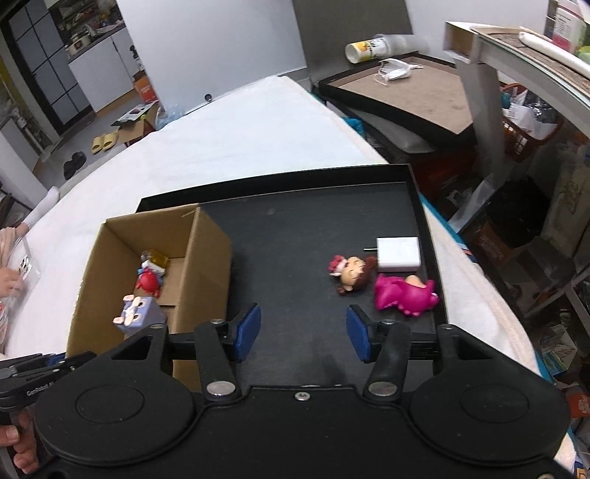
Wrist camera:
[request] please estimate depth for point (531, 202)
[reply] About 0.511 m
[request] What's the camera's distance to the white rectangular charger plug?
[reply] About 0.283 m
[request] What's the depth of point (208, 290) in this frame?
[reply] About 0.248 m
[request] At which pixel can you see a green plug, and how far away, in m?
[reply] No green plug in view, so I can't say.
